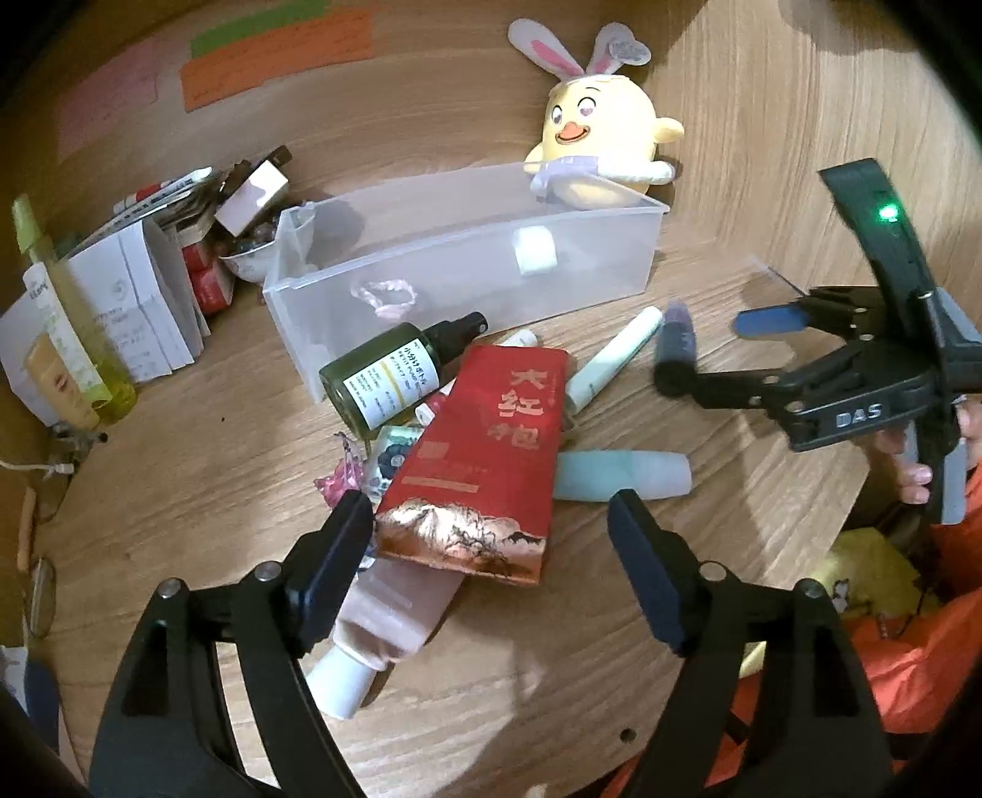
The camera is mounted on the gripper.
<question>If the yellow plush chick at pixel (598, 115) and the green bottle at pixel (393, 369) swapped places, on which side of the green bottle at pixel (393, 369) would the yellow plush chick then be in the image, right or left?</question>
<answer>left</answer>
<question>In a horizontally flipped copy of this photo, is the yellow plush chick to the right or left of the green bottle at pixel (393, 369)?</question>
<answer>left</answer>
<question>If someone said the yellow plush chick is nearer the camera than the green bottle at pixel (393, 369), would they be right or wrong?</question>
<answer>wrong</answer>
